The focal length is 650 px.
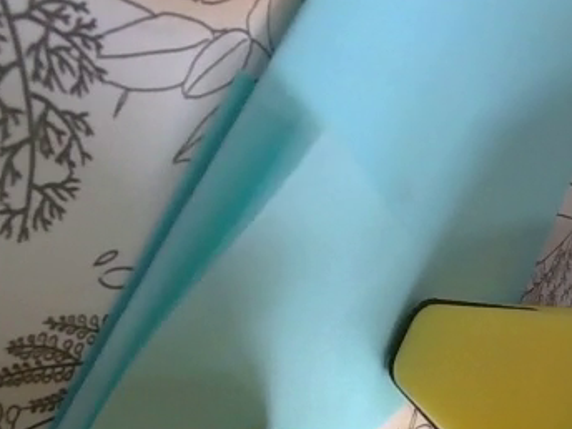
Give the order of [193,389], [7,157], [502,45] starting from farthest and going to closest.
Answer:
1. [502,45]
2. [193,389]
3. [7,157]

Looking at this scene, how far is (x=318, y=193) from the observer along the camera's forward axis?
0.300ft

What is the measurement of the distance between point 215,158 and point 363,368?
0.051m

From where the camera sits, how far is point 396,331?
114 mm

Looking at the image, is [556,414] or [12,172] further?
[556,414]

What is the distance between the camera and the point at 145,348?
0.247 feet

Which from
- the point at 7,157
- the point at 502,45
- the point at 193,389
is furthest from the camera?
the point at 502,45

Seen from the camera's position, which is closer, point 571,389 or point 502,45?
point 571,389

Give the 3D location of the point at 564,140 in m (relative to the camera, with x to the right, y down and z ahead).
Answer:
(0.061, -0.016, 0.146)

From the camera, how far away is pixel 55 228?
0.211 ft

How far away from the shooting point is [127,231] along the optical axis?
2.77 inches

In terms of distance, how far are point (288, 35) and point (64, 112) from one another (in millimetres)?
31

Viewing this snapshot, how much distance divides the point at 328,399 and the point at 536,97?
2.87 inches

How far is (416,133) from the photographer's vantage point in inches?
4.12

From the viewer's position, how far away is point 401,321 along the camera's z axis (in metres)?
0.115

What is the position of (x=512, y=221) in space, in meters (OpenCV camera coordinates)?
(0.047, 0.002, 0.137)

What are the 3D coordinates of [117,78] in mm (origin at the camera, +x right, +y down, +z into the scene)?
(-17, -14, 66)

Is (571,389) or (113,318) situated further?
(571,389)

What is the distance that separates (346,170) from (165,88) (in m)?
0.034

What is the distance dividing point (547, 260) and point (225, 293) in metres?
0.101

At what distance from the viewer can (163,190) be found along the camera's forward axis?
73mm

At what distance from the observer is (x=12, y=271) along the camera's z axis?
62 mm

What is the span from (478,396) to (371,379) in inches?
0.74
